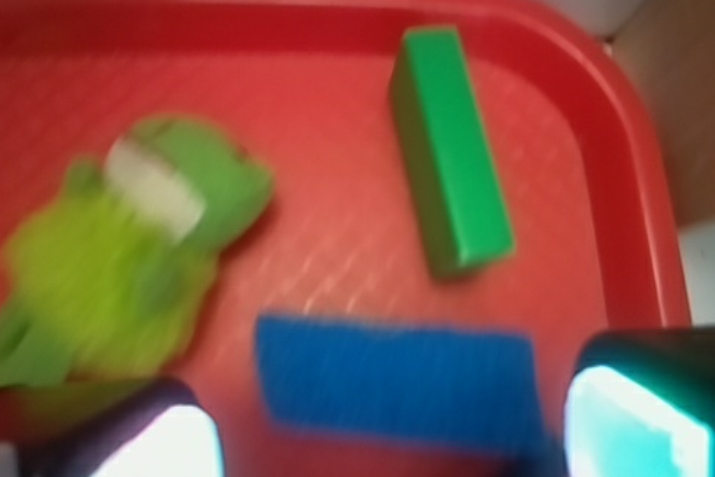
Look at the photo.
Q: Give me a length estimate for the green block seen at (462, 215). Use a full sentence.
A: In real life, the green block seen at (462, 215) is about 6.3 centimeters long.
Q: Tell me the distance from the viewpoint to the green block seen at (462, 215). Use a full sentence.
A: The depth of the green block seen at (462, 215) is 11.2 centimeters.
